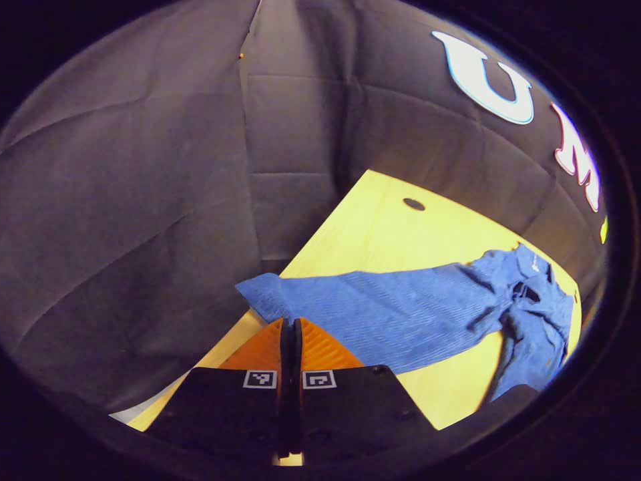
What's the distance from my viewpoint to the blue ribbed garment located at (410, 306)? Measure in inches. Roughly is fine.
I'd say 8 inches.
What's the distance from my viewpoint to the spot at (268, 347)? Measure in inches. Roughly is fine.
I'd say 4 inches.
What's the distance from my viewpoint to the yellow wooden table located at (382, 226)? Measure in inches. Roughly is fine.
I'd say 14 inches.
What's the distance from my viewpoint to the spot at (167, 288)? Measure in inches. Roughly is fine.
I'd say 17 inches.
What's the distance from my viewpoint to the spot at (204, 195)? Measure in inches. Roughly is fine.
I'd say 18 inches.
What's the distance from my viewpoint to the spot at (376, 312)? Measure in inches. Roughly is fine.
I'd say 8 inches.
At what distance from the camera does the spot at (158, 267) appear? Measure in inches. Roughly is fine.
It's about 16 inches away.
